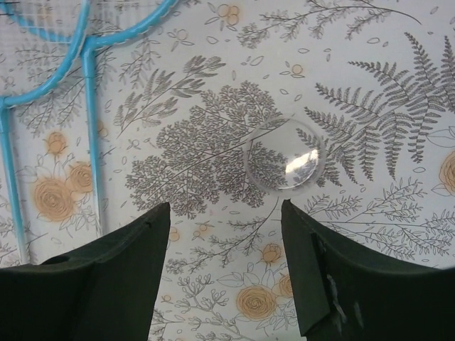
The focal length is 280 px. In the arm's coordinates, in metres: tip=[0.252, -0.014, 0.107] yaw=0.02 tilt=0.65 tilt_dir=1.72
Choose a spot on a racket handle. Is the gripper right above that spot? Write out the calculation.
Racket handle: pixel (8, 160)
Going straight down, the gripper lands at: (237, 171)
Offset right in the image ≈ -0.211 m
Offset up in the image ≈ 0.007 m
Image right, in the arm's axes = (cos(yaw), sin(yaw)) = (cos(0.02), sin(0.02)) = (1.000, 0.020)
Image up, in the arm's axes = (-sin(yaw), cos(yaw)) = (-0.020, 1.000)
Move = offset right · image right + offset up · image up = -0.211 · (1.000, 0.020) + 0.007 · (-0.020, 1.000) = (-0.211, 0.003) m
Goal = tip + move = (0.252, -0.014) + (-0.211, 0.003) = (0.041, -0.011) m
Length of the move = √((-0.211)² + 0.003²) = 0.211 m
Lined up (within 0.02 m)? 0.211 ≥ 0.02, so no
